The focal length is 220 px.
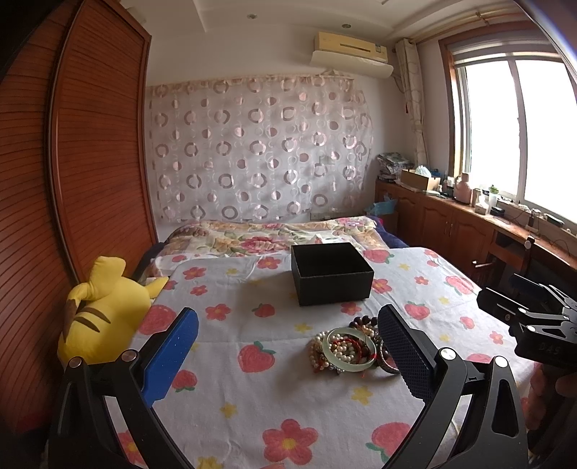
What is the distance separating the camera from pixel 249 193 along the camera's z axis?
2130 millimetres

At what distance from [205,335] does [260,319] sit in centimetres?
8.9

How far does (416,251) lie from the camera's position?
54.0 cm

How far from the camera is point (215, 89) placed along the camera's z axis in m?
1.656

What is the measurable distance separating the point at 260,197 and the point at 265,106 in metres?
0.917

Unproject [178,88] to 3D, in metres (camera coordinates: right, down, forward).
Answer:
(-1.069, -1.531, 1.568)

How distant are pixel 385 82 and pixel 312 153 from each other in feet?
4.233

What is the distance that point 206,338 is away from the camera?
28.8 cm

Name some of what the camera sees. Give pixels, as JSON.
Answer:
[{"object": "brown slatted wardrobe", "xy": [72, 180]}]

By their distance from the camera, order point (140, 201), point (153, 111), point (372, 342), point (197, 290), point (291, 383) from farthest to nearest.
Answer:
1. point (153, 111)
2. point (140, 201)
3. point (197, 290)
4. point (372, 342)
5. point (291, 383)

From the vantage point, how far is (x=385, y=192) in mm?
2112

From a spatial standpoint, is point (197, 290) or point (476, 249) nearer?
point (197, 290)

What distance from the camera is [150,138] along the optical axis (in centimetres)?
170.8

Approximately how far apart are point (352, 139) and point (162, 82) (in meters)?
2.061

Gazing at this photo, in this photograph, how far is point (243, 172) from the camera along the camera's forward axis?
80.06 inches

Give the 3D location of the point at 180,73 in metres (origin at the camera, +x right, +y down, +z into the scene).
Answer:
(-1.070, -1.705, 1.513)

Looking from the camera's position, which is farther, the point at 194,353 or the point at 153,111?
the point at 153,111

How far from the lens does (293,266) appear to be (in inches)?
16.58
